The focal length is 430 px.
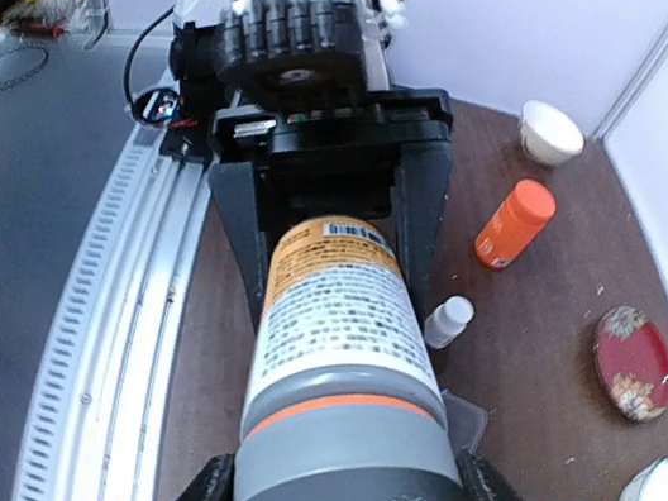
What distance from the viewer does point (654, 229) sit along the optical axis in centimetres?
62.8

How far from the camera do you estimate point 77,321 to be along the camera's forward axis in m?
0.363

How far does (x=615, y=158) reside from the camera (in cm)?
74.4

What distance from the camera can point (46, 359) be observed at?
335 mm

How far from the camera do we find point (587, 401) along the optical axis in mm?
420

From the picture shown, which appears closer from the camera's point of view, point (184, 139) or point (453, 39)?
point (184, 139)

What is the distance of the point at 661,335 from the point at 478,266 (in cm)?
29.9

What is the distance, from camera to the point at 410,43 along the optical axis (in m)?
0.677

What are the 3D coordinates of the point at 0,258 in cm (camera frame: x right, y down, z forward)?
(-36.8, 0.9, 37.5)

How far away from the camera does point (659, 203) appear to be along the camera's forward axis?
2.043 feet

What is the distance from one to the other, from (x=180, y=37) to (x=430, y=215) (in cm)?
40.2

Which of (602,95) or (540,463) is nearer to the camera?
(540,463)

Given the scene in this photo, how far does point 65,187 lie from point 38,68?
30.0 cm

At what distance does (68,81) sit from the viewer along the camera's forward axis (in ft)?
1.782

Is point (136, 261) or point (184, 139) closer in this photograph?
point (136, 261)

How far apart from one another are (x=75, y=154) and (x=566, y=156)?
70.6 centimetres

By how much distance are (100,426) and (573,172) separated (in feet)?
2.510

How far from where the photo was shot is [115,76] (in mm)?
565

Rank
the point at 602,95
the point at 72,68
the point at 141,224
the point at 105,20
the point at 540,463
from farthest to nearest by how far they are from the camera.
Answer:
the point at 602,95
the point at 105,20
the point at 72,68
the point at 141,224
the point at 540,463

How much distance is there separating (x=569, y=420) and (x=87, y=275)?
1.777ft

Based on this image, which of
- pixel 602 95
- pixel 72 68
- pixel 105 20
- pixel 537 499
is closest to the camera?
pixel 537 499

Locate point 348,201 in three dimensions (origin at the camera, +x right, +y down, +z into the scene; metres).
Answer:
(0.006, -0.021, 0.182)

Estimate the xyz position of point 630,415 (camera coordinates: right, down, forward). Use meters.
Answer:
(0.367, 0.206, 0.417)
